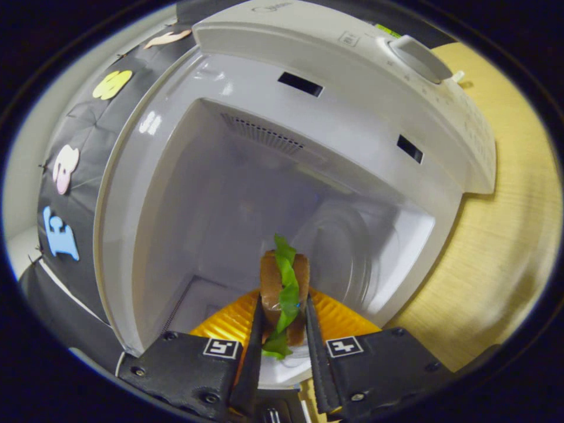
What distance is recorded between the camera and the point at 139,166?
0.232 ft

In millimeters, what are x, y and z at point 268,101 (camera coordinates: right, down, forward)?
(-6, -57, 72)

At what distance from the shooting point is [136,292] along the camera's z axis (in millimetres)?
94

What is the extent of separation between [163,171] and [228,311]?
9.8 centimetres

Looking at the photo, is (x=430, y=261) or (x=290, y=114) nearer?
(x=290, y=114)

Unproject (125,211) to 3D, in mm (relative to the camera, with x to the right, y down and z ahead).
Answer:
(-83, -1, 74)

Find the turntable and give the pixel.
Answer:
(345, 246)

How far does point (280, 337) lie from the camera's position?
3.57 inches

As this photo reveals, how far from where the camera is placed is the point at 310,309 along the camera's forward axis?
0.097 metres

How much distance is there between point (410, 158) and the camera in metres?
0.087

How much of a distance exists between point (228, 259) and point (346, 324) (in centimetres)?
32.7

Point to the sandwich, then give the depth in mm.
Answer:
[284,288], 103 mm

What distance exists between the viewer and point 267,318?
100 millimetres

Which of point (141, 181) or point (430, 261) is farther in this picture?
point (430, 261)

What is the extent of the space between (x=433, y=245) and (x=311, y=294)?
0.101m

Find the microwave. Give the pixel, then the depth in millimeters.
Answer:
(310, 117), 76 millimeters

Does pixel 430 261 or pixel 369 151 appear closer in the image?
pixel 369 151

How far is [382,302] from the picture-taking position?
0.112 m

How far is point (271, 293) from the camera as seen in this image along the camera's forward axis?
104mm

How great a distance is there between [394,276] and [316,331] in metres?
0.081
